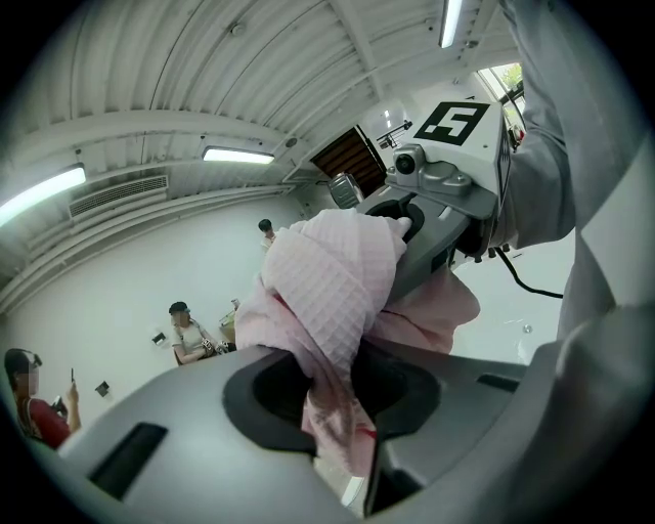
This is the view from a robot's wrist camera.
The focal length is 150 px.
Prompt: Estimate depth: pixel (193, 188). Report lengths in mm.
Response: 2030 mm

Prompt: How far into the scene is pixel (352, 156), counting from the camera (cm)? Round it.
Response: 342 cm

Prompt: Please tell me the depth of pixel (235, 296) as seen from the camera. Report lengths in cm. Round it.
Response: 237 cm

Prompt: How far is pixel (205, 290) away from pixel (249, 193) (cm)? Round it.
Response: 202 cm

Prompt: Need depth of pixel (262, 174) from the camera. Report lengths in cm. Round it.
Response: 305 cm

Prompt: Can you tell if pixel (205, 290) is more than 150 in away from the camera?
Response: no

